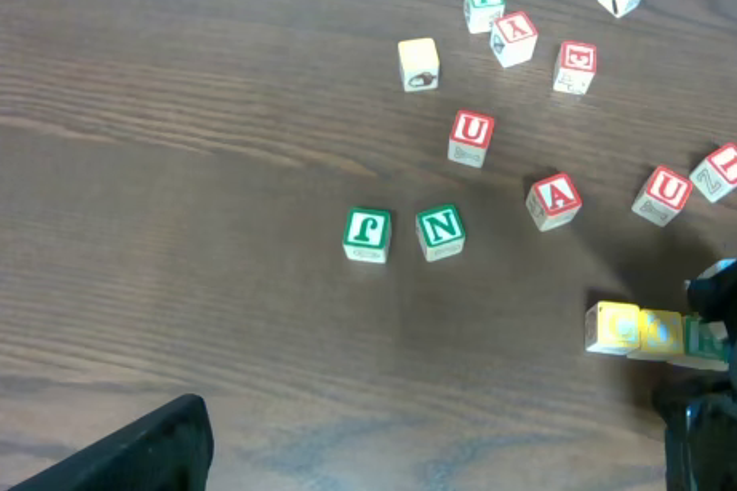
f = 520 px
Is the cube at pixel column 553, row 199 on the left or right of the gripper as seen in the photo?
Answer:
right
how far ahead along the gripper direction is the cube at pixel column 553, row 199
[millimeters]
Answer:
294 millimeters
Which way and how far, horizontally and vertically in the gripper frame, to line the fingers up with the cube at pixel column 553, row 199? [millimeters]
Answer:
81 millimeters to the right, 71 millimeters down
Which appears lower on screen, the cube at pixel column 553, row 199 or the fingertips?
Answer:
the fingertips
